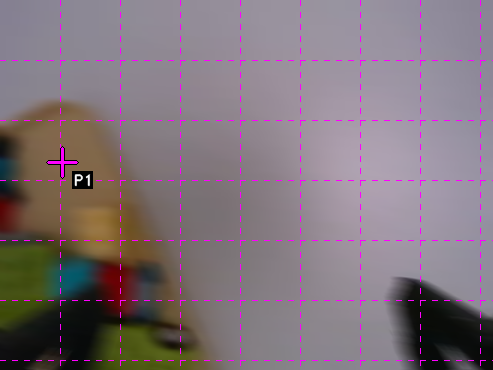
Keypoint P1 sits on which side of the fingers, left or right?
left
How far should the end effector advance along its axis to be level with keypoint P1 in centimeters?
about 17.4 cm
